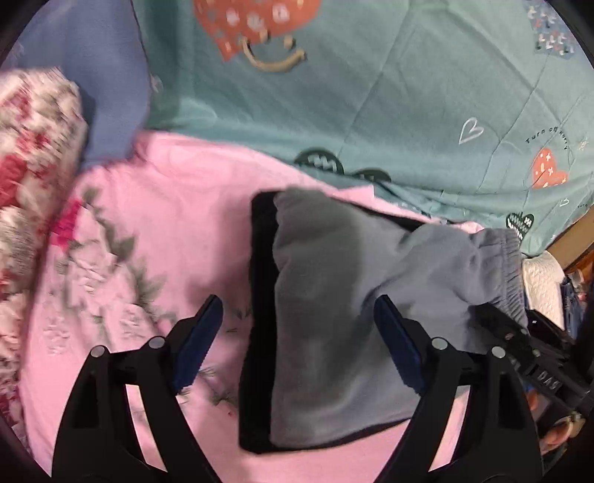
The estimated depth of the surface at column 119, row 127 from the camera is 7 inches.
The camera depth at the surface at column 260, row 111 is 11 inches.
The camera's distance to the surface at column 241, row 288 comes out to 9 inches.
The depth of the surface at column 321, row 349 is 4 inches.
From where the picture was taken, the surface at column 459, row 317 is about 5 inches away.
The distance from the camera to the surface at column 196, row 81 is 10 inches.
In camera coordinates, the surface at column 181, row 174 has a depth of 10 inches.
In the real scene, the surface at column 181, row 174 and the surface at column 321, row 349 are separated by 10 inches, point to point.
